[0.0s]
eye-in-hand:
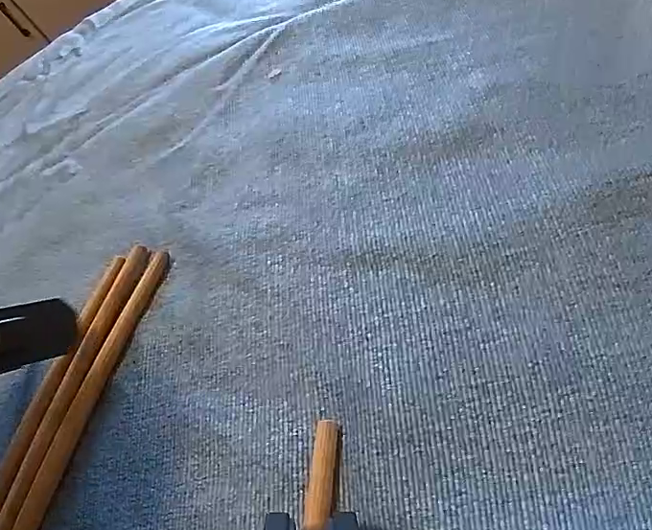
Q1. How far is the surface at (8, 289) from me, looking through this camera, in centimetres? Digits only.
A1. 24.4

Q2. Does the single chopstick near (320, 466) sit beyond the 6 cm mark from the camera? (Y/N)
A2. Y.

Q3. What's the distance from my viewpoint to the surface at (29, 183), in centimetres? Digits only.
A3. 30.1

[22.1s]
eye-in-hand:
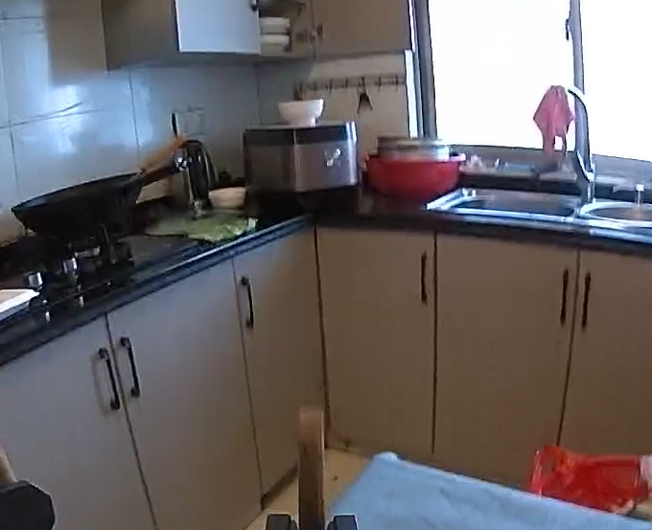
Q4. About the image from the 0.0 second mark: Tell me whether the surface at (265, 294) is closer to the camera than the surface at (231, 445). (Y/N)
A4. N.

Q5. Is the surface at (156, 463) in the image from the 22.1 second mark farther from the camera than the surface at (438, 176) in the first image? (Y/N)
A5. Y.

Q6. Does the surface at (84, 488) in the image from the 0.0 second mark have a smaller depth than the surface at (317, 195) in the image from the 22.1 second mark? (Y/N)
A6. Y.

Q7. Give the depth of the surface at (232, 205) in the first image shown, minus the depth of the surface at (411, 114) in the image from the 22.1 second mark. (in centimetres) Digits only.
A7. -180.4

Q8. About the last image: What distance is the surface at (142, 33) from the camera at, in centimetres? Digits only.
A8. 151.2

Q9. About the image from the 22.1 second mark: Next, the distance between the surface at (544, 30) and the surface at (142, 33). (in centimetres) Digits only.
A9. 128.1

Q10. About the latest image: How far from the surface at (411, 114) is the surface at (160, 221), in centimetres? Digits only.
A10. 95.3

